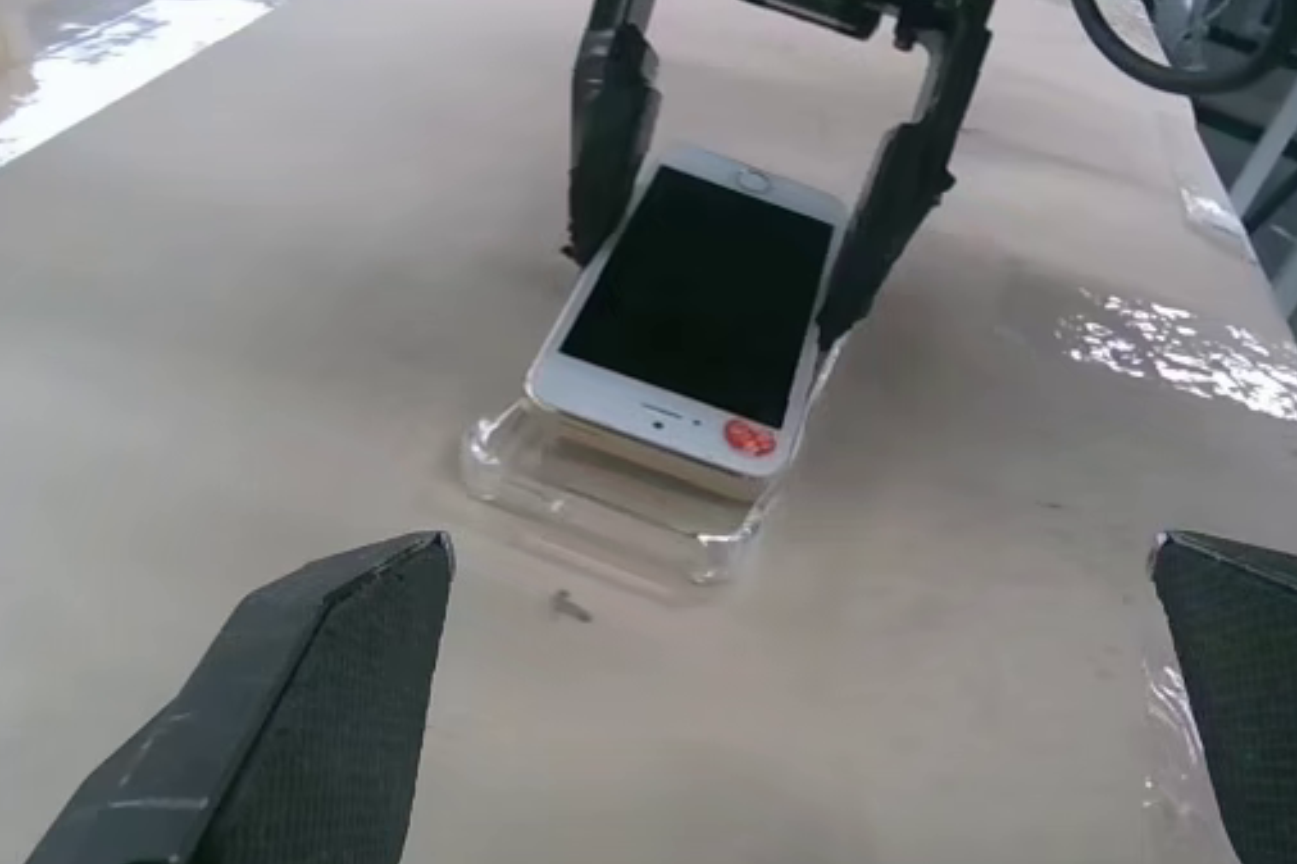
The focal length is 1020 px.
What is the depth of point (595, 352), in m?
0.21
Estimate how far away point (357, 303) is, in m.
0.23
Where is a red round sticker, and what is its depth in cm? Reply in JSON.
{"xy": [744, 434], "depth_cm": 19.8}
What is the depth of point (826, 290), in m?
0.23
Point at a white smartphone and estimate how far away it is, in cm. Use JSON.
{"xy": [680, 349], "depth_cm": 21.1}
